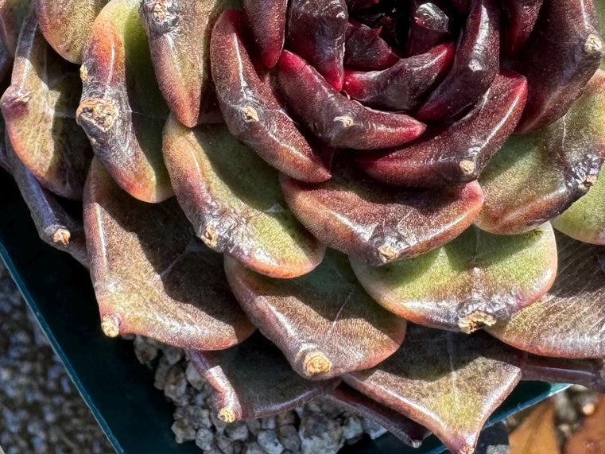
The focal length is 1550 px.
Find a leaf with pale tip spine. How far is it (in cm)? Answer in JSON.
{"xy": [465, 280], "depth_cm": 20.6}
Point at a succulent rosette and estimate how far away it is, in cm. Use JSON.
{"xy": [382, 29], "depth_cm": 21.1}
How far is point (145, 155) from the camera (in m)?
0.200
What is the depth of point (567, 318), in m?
0.209
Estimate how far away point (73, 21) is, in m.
0.199
